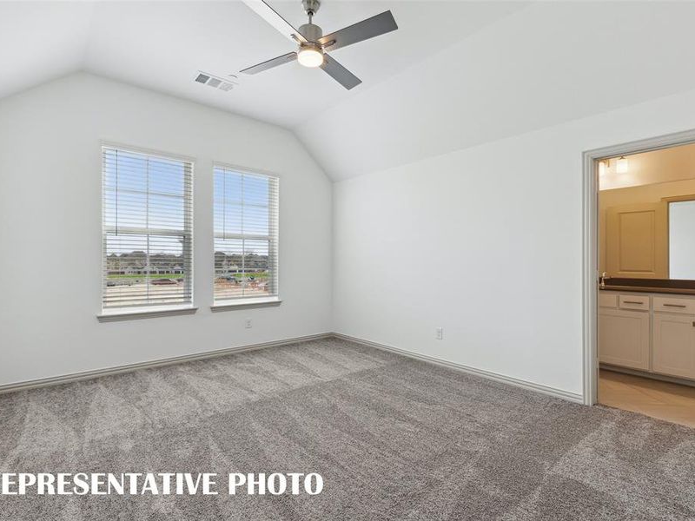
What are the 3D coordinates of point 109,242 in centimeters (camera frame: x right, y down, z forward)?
(-256, -19, 390)

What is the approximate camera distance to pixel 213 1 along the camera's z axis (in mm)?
2646

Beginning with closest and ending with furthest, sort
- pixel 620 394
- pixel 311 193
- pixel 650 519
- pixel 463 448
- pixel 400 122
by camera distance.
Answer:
pixel 650 519
pixel 463 448
pixel 620 394
pixel 400 122
pixel 311 193

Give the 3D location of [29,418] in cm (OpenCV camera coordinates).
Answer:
(-244, 121, 278)

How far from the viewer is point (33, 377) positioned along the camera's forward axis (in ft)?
11.2

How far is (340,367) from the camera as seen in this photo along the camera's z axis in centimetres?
417

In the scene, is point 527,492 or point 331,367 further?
point 331,367

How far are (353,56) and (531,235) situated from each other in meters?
2.37

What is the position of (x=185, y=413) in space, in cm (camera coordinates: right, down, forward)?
(-129, 122, 290)

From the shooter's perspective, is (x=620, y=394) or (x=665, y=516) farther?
(x=620, y=394)

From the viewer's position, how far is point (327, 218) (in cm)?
581

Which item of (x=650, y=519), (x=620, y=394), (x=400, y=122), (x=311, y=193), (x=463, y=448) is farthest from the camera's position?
(x=311, y=193)

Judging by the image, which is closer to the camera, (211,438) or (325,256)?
(211,438)

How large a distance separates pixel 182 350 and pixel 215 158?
7.85ft

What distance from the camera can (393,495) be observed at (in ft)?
6.27

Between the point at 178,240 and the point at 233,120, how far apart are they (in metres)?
1.71

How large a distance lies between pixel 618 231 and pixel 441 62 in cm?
299

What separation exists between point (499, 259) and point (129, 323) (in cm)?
399

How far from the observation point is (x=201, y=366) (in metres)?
4.18

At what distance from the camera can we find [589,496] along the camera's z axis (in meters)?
1.92

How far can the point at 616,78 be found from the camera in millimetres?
2797

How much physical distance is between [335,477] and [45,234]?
3.47 meters

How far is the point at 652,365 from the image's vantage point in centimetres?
375
